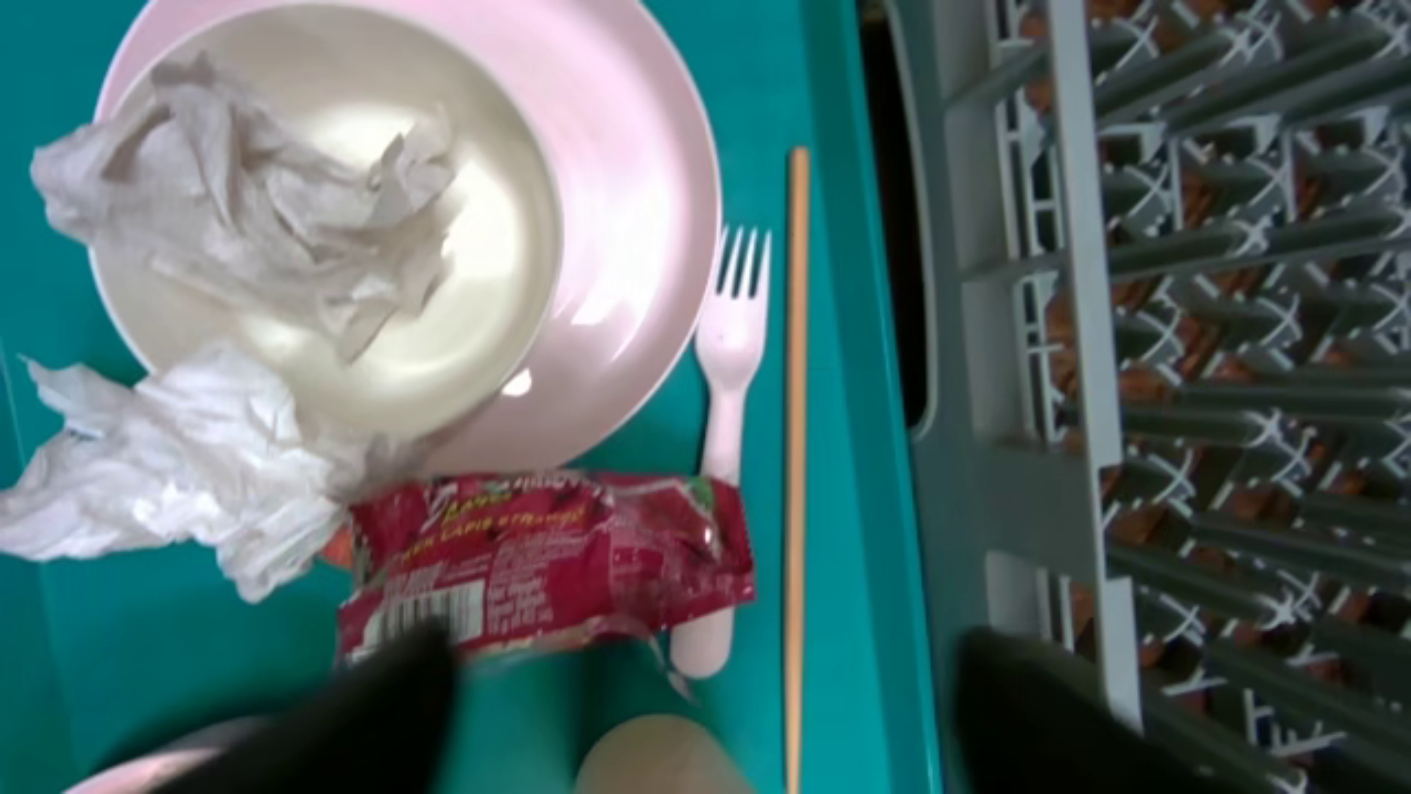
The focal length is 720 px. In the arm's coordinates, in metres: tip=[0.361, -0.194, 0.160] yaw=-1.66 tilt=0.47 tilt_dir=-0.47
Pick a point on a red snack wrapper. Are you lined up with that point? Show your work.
Red snack wrapper: at (561, 559)
Where the gripper would land: (629, 509)
Offset right in the picture ~ -0.019 m
Offset up in the picture ~ -0.011 m
Picture right, in the arm's axes = (cos(yaw), sin(yaw)) = (cos(-1.66), sin(-1.66)) = (-0.089, -0.996)
Picture up, in the arm's axes = (-sin(yaw), cos(yaw)) = (0.996, -0.089)
Move = offset right * picture right + offset up * picture up = -0.019 * (-0.089, -0.996) + (-0.011) * (0.996, -0.089) = (-0.009, 0.020) m
Target = tip + move = (0.361, -0.194) + (-0.009, 0.020) = (0.352, -0.174) m
Length of the move = sqrt((-0.009)**2 + 0.020**2) = 0.022 m
Lined up (within 0.02 m)? 0.022 >= 0.02, so no
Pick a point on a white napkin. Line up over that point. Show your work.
White napkin: at (184, 186)
Where the gripper would land: (629, 509)
Offset right in the picture ~ -0.107 m
Offset up in the picture ~ 0.082 m
Picture right, in the arm's axes = (cos(yaw), sin(yaw)) = (cos(-1.66), sin(-1.66)) = (-0.089, -0.996)
Picture up, in the arm's axes = (-sin(yaw), cos(yaw)) = (0.996, -0.089)
Move = offset right * picture right + offset up * picture up = -0.107 * (-0.089, -0.996) + 0.082 * (0.996, -0.089) = (0.091, 0.099) m
Target = tip + move = (0.361, -0.194) + (0.091, 0.099) = (0.452, -0.095) m
Length of the move = sqrt(0.091**2 + 0.099**2) = 0.134 m
Lined up to begin with (within 0.02 m)? 0.134 >= 0.02, so no
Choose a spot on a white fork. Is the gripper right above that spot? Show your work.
White fork: at (733, 329)
Where the gripper would land: (629, 509)
Offset right in the picture ~ 0.040 m
Offset up in the picture ~ 0.055 m
Picture right, in the arm's axes = (cos(yaw), sin(yaw)) = (cos(-1.66), sin(-1.66)) = (-0.089, -0.996)
Picture up, in the arm's axes = (-sin(yaw), cos(yaw)) = (0.996, -0.089)
Move = offset right * picture right + offset up * picture up = 0.040 * (-0.089, -0.996) + 0.055 * (0.996, -0.089) = (0.051, -0.045) m
Target = tip + move = (0.361, -0.194) + (0.051, -0.045) = (0.412, -0.239) m
Length of the move = sqrt(0.051**2 + (-0.045)**2) = 0.068 m
Lined up (within 0.02 m)? 0.068 >= 0.02, so no
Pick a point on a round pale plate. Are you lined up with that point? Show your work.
Round pale plate: at (580, 56)
Where the gripper would land: (629, 509)
Offset right in the picture ~ -0.014 m
Offset up in the picture ~ 0.142 m
Picture right, in the arm's axes = (cos(yaw), sin(yaw)) = (cos(-1.66), sin(-1.66)) = (-0.089, -0.996)
Picture up, in the arm's axes = (-sin(yaw), cos(yaw)) = (0.996, -0.089)
Move = offset right * picture right + offset up * picture up = -0.014 * (-0.089, -0.996) + 0.142 * (0.996, -0.089) = (0.143, 0.001) m
Target = tip + move = (0.361, -0.194) + (0.143, 0.001) = (0.504, -0.193) m
Length of the move = sqrt(0.143**2 + 0.001**2) = 0.143 m
Lined up (within 0.02 m)? 0.143 >= 0.02, so no
